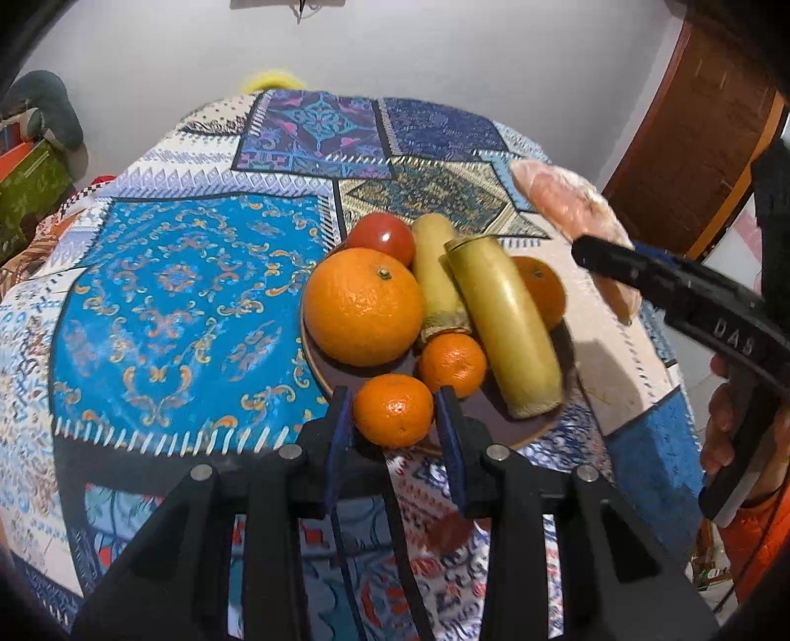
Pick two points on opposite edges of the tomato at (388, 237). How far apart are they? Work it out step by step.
True size ≈ 4.3 cm
Edges: (354, 226), (415, 246)
Size in the image = sqrt((415 - 354)^2 + (246 - 226)^2) = 64 px
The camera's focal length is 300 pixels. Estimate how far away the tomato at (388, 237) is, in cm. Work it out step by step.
Distance from the camera = focal length * true size / size in the image = 300 * 4.3 / 64 = 20.2 cm
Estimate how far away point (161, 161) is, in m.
0.239
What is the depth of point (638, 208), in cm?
140.5
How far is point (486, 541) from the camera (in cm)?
13.1
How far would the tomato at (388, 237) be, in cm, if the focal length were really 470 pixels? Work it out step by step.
Distance from the camera = focal length * true size / size in the image = 470 * 4.3 / 64 = 31.6 cm
